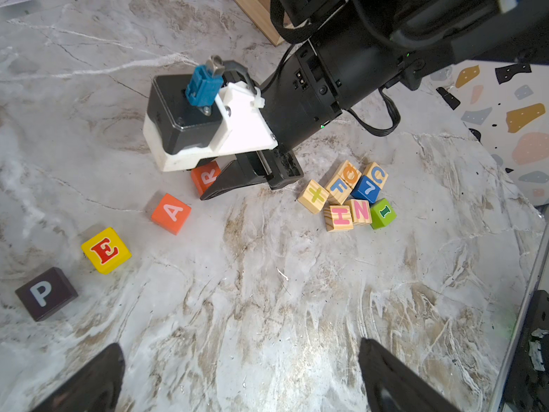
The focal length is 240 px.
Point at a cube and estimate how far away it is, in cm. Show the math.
Location: (105, 249)
Edges: (94, 235), (117, 266)
Size in the image = √((117 - 94)² + (266 - 235)²) = 39 px
True size ≈ 3.2 cm
Distance = focal length · true size / size in the image = 240 · 3.2 / 39 = 19.7 cm
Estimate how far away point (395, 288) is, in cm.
31.4
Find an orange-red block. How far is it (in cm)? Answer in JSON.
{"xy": [204, 174], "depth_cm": 25.9}
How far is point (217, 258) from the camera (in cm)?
25.5
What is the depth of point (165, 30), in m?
0.31
